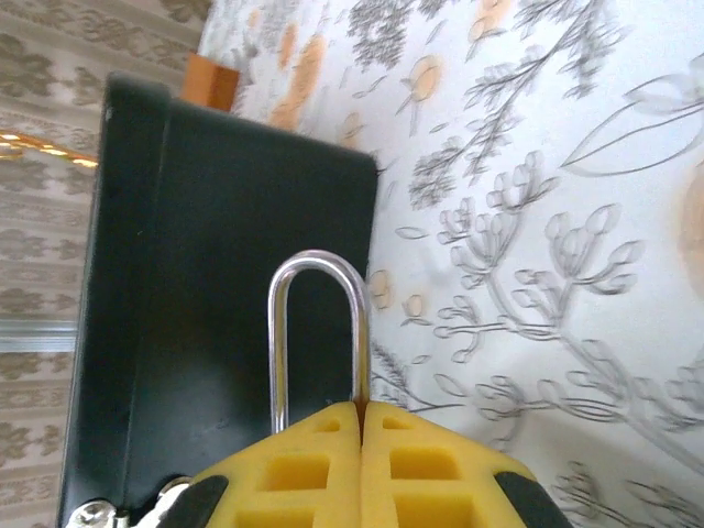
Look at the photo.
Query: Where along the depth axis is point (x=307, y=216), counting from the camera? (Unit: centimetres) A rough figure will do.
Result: 14 cm.
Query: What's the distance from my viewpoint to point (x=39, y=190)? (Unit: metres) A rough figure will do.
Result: 0.55 m.
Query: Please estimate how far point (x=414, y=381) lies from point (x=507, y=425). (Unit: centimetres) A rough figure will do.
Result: 3 cm.
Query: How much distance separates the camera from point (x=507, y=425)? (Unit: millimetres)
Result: 99 mm.
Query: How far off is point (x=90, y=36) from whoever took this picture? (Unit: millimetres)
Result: 425 mm.
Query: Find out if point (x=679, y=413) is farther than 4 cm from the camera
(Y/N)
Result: Y.
